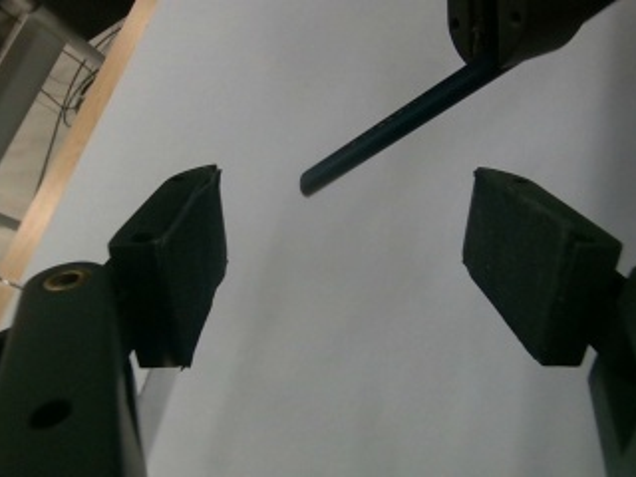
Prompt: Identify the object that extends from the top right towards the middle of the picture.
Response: It is a thin, dark, straight rod that looks like a pencil.

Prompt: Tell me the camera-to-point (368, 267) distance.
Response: Approx. 22 cm

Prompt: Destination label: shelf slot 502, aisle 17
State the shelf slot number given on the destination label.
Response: The shelf slot number is 502.

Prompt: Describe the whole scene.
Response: Two dark gripper fingers reach in from the left and right sides over a plain pale surface. Another dark mechanical part at the top right has a slender dark stick extending from it. Beyond the surface's edge at the upper left, some cables and a grey metal part are visible.

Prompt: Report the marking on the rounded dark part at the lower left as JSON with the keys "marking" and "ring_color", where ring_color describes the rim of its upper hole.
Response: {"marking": "round holes", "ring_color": "brass"}

